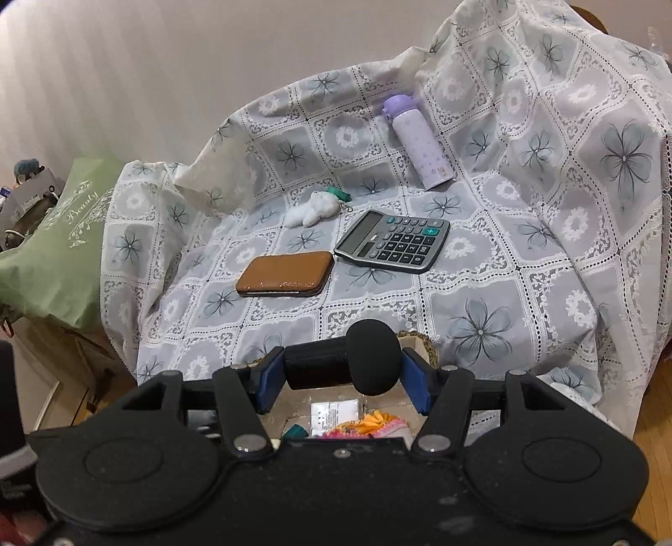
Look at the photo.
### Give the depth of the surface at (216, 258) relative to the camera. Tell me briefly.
Depth: 60.0 cm.

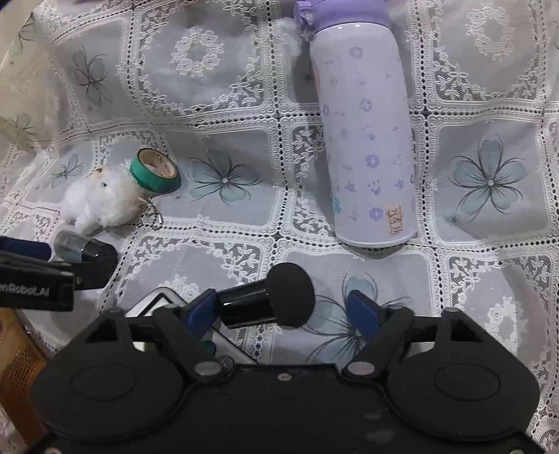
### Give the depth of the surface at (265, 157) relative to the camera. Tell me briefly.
Depth: 21.0 cm.

